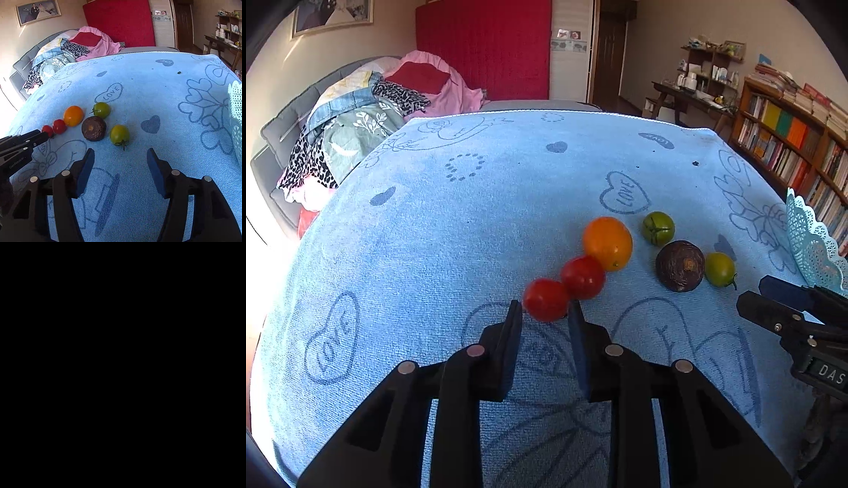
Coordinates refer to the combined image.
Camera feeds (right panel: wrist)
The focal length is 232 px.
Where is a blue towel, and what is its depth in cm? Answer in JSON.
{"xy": [433, 225], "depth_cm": 18.6}
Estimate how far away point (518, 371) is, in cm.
11.6
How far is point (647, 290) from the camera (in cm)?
15.6
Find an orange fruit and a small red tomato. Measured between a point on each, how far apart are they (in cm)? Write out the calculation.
Orange fruit: at (607, 242), depth ~ 15.1 cm
Small red tomato: at (546, 299), depth ~ 12.5 cm
Offset across the image ~ 5.3 cm
Depth offset = 15.1 - 12.5 = 2.6 cm
Total distance = sqrt(offset across the image**2 + depth offset**2) = sqrt(5.3**2 + 2.6**2) = 5.9 cm
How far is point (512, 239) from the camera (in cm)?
18.1
